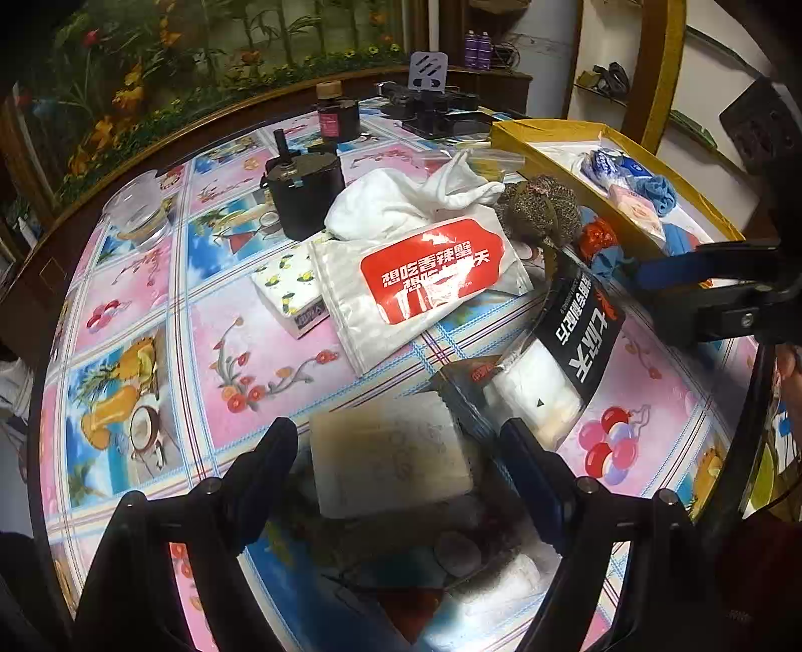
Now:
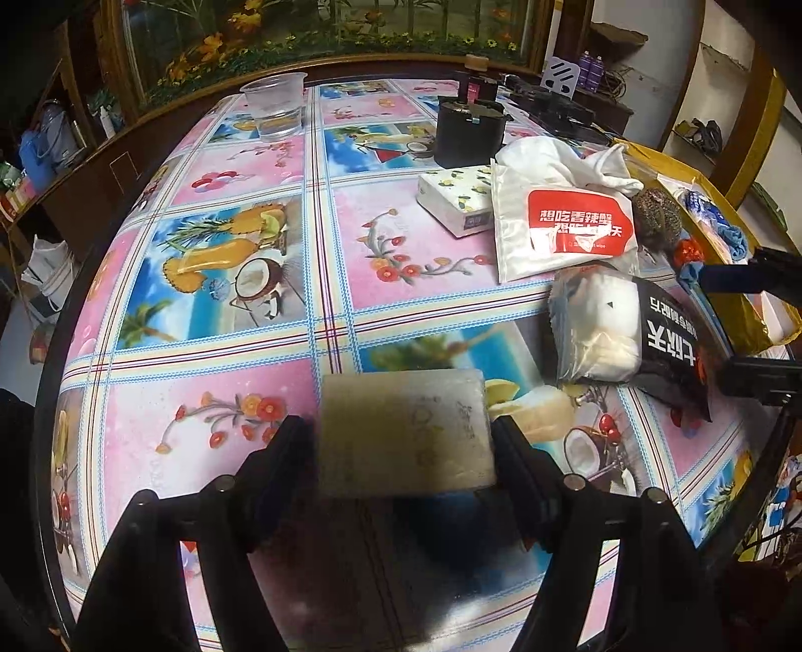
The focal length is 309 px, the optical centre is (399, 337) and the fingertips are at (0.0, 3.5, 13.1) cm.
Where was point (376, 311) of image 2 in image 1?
[232, 447]
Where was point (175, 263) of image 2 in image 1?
[88, 419]
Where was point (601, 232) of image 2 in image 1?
[463, 267]
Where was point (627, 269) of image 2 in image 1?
[514, 286]
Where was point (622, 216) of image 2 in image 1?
[486, 235]
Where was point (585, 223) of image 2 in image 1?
[439, 266]
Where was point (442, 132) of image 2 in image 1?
[277, 202]
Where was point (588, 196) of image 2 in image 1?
[435, 231]
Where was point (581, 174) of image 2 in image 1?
[427, 203]
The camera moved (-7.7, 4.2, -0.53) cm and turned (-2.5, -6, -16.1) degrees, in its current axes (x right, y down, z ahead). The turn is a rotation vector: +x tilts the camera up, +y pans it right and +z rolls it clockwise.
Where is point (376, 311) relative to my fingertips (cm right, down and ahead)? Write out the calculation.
In image 1: (232, 447)
Lens distortion: too large to triangulate
Estimated depth ≈ 16.1 cm
Right of the camera = (x − centre x) × depth / focal length = (376 − 399) × 16.1 / 309 = -1.2 cm
Down from the camera = (y − centre y) × depth / focal length = (311 − 337) × 16.1 / 309 = -1.4 cm
Offset = (right, down, depth) − fingertips = (-1.2, -1.4, 16.1) − (0.0, 3.5, 13.1) = (-1.2, -4.9, 3.0) cm
Is that point where the fingertips would close? no
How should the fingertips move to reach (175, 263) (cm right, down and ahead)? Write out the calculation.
In image 1: (88, 419)
Lens distortion: too large to triangulate
Estimated depth ≈ 17.1 cm
Right of the camera ≈ -15.8 cm
Down from the camera ≈ -5.3 cm
Offset = (right, down, depth) − fingertips = (-15.8, -5.3, 17.1) − (0.0, 3.5, 13.1) = (-15.8, -8.8, 4.0) cm
Is that point where the fingertips would close? no
